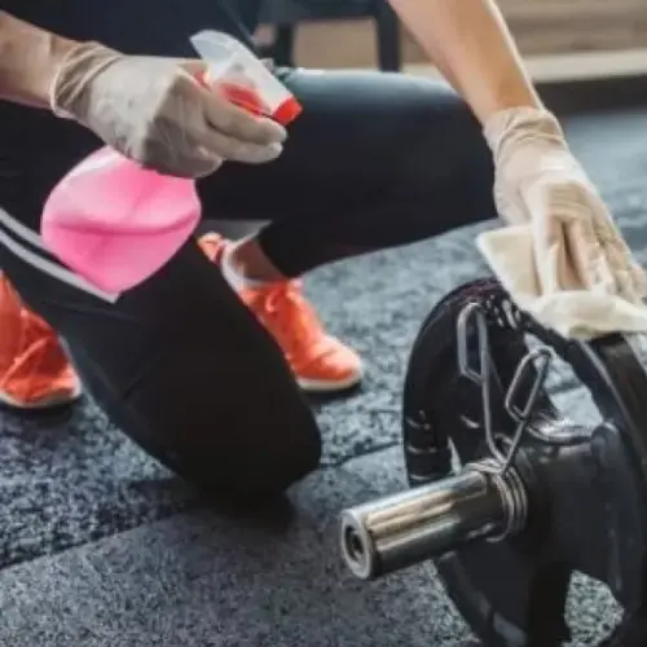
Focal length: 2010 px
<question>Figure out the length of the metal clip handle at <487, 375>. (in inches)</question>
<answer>Around 4 in long.</answer>
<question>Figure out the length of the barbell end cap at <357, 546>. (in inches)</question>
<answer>Around 2 in long.</answer>
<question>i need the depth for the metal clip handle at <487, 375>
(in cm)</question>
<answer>The depth is 141 cm.</answer>
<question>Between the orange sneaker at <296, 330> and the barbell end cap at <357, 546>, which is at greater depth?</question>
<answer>Probably the orange sneaker.</answer>
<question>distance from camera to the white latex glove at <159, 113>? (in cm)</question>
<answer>138 cm.</answer>
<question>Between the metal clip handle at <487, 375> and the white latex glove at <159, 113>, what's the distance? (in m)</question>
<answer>Roughly 0.29 m in a straight line.</answer>
